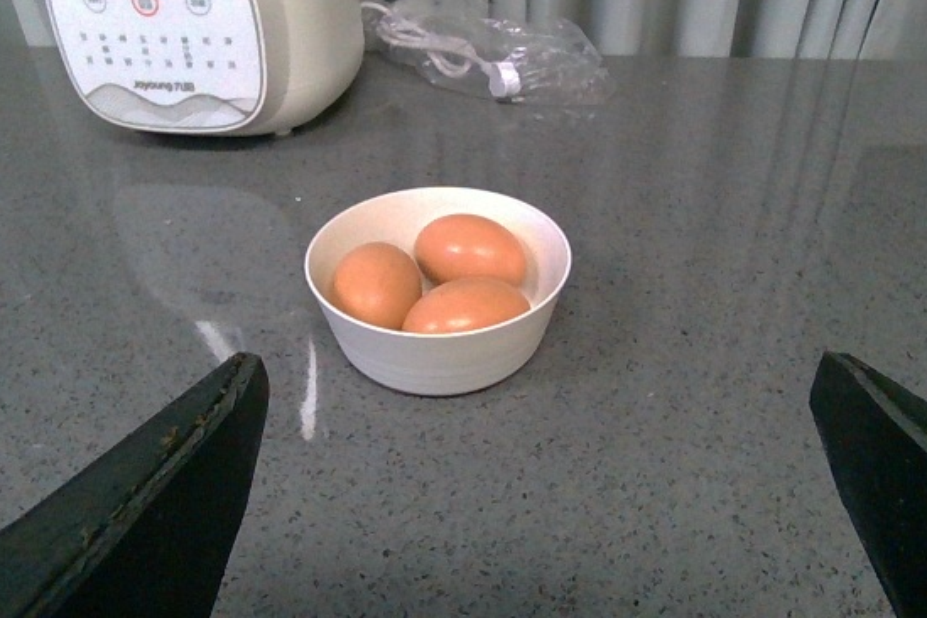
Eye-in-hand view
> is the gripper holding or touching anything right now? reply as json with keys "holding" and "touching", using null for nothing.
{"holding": null, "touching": null}
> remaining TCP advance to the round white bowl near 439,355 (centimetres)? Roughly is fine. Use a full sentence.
To be level with the round white bowl near 439,355, the gripper must still advance 12 centimetres.
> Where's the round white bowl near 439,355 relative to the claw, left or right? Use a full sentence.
For alignment with the round white bowl near 439,355, the direction of travel is left.
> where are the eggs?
in the white bowl
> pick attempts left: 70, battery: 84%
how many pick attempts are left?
there are 70 pick attempts left.
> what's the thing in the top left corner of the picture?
it's a cream-coloured joyoung kitchen appliance with a button panel on the front.
